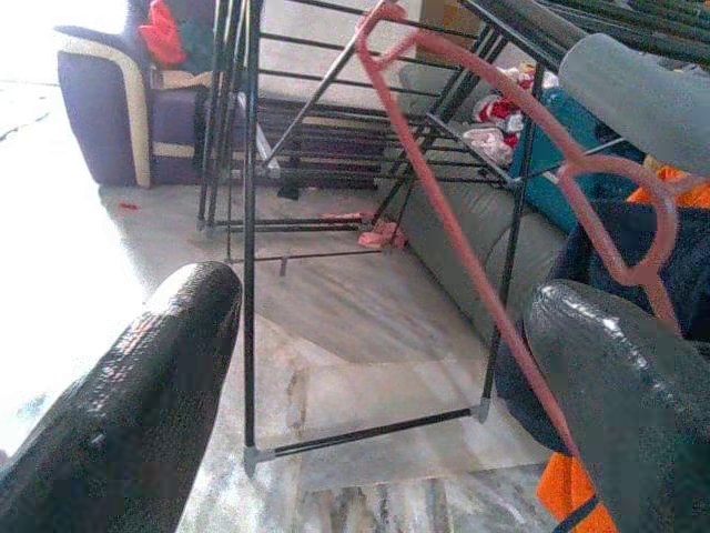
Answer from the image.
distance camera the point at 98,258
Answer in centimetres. 118.3 centimetres
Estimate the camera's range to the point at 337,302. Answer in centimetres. 123.0 centimetres
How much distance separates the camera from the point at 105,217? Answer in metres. 1.323 metres
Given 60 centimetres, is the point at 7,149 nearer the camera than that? no
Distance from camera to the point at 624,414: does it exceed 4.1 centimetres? yes
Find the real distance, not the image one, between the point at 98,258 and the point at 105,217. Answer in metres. 0.196 metres
